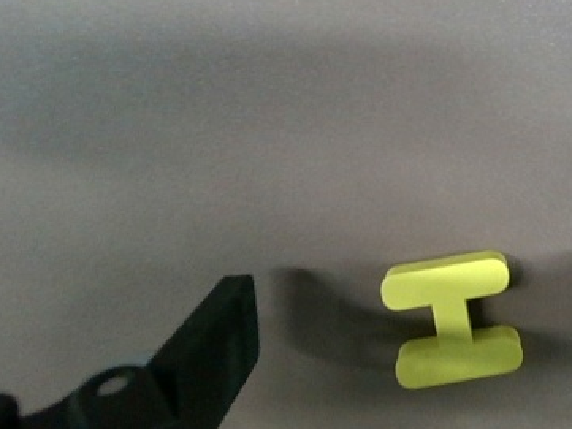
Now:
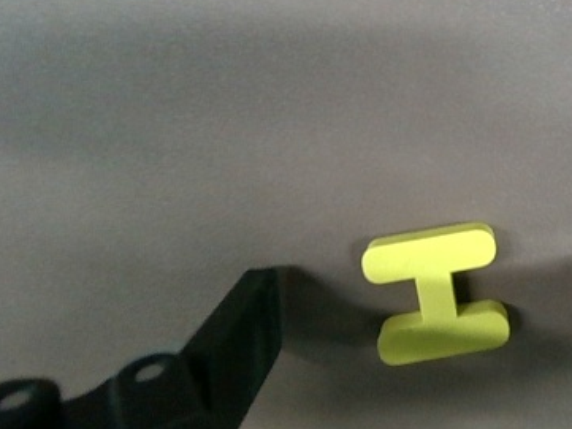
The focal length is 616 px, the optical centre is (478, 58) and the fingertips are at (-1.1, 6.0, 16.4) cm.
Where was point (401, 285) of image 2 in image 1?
[418, 311]
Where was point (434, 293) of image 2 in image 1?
[450, 320]
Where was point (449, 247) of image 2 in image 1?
[463, 275]
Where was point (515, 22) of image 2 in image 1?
[525, 58]
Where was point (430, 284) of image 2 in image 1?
[445, 310]
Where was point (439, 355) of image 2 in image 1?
[455, 380]
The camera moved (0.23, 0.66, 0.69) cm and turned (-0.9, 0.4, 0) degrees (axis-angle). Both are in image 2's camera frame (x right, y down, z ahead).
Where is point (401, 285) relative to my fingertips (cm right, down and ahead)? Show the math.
Match in image 1: (418, 311)
Lens distortion: small
Corrected for the turn = (418, 311) rotated by (0.9, -0.4, 0) degrees = (414, 300)
Disparity in y = 300 - 285 = 15 px
Pixels from centre = 300 - 58 = 242 px
Depth = (focal length * move down - pixels from centre * move ahead) / disparity = (616 * 0.66 - 242 * 0.69) / 15 = (406.56 - 166.98) / 15 = 239.58 / 15 = 16.0 cm
Right of the camera = (x - centre x) * depth / focal length = (401 - 478) * 16.0 / 616 = -2.0 cm
Down from the camera = (y - centre y) * depth / focal length = (285 - 58) * 16.0 / 616 = 5.9 cm
Offset = (right, down, depth) - fingertips = (-2.0, 5.9, 16.0) - (-1.1, 6.0, 16.4) = (-0.9, -0.1, -0.4) cm
Is that point where the fingertips would close? yes
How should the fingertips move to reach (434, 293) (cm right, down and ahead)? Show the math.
Match in image 1: (450, 320)
Lens distortion: small
Corrected for the turn = (450, 320) rotated by (0.9, -0.4, 0) degrees = (446, 309)
Disparity in y = 309 - 293 = 16 px
Pixels from centre = 309 - 58 = 251 px
Depth = (focal length * move down - pixels from centre * move ahead) / disparity = (616 * 0.66 - 251 * 0.69) / 16 = (406.56 - 173.19) / 16 = 233.37 / 16 = 14.6 cm
Right of the camera = (x - centre x) * depth / focal length = (434 - 478) * 14.6 / 616 = -1.0 cm
Down from the camera = (y - centre y) * depth / focal length = (293 - 58) * 14.6 / 616 = 5.6 cm
Offset = (right, down, depth) - fingertips = (-1.0, 5.6, 14.6) - (-1.1, 6.0, 16.4) = (0.1, -0.4, -1.8) cm
Is that point where the fingertips would close? yes
